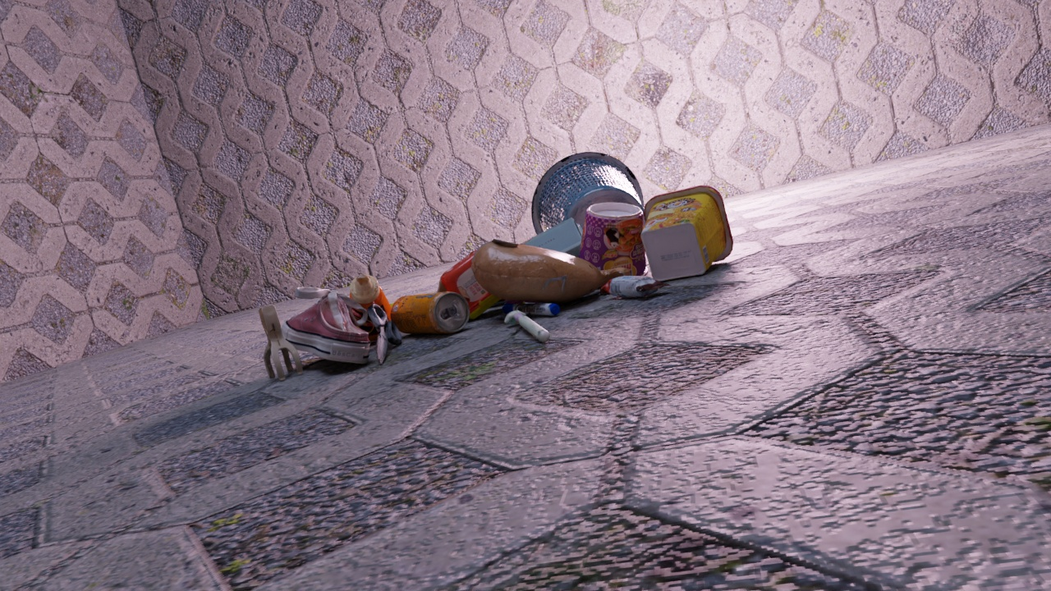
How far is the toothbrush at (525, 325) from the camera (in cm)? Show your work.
Opposite edges: (506, 314), (549, 337)
Physical size parallel to the image plane ≈ 5.7 cm
Size in the image = √((549 − 506)² + (337 − 314)²) = 49 px
Focal length ≈ 750 px
Distance = focal length × physical size / size in the image = 750 × 5.7 / 49 = 87.2 cm
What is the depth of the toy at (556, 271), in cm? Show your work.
Opposite edges: (475, 252), (622, 275)
Physical size parallel to the image plane ≈ 20.5 cm
Size in the image = √((622 − 475)² + (275 − 252)²) = 149 px
Distance = focal length × physical size / size in the image = 750 × 20.5 / 149 = 103.2 cm
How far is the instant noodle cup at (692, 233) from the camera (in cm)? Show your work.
Opposite edges: (643, 244), (728, 222)
Physical size parallel to the image plane ≈ 12.3 cm
Size in the image = √((728 − 643)² + (244 − 222)²) = 88 px
Distance = focal length × physical size / size in the image = 750 × 12.3 / 88 = 104.8 cm
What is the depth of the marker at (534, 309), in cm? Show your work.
Opposite edges: (502, 309), (560, 309)
Physical size parallel to the image plane ≈ 7.9 cm
Size in the image = 560 − 502 = 58 px
Distance = focal length × physical size / size in the image = 750 × 7.9 / 58 = 102.2 cm
